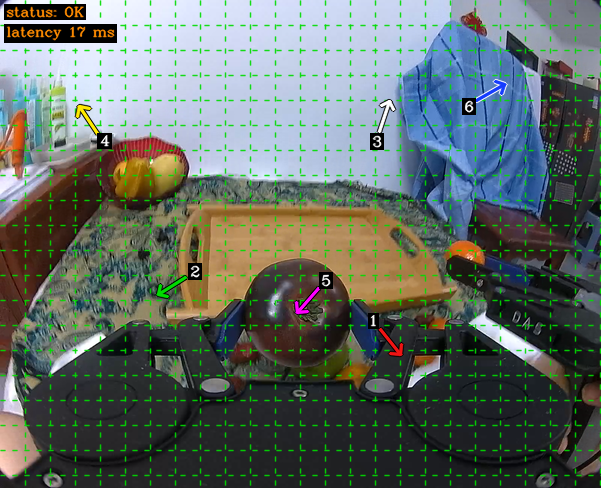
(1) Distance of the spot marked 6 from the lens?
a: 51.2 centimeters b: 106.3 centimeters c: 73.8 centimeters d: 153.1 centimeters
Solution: c: 73.8 centimeters
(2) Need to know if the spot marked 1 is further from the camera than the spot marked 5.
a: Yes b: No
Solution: b: No
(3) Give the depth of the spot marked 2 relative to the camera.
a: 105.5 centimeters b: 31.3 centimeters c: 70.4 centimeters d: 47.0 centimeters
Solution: b: 31.3 centimeters
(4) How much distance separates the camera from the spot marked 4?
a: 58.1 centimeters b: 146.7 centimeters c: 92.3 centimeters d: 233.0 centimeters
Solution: a: 58.1 centimeters
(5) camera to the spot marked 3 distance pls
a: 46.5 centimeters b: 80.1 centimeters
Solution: b: 80.1 centimeters
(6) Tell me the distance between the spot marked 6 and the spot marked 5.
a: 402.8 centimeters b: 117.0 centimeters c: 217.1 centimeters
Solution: b: 117.0 centimeters
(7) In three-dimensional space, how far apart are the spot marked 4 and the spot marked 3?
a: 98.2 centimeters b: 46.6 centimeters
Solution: a: 98.2 centimeters
